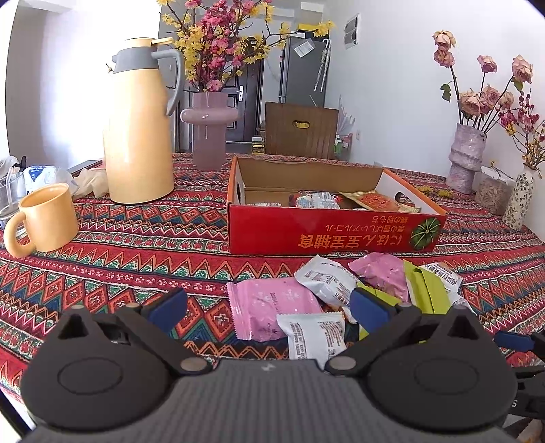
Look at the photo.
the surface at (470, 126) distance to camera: 621 mm
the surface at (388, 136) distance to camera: 1489 mm
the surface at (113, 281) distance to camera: 250 mm
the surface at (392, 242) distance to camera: 334 mm
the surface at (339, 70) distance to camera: 2306 mm
